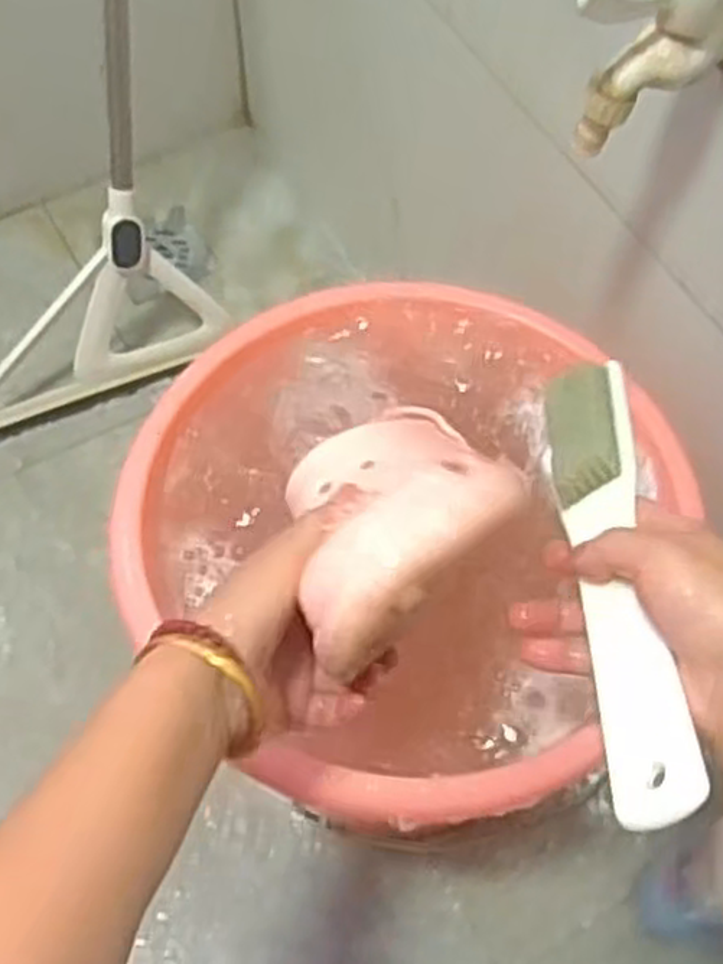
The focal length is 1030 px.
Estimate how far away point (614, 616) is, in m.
0.429
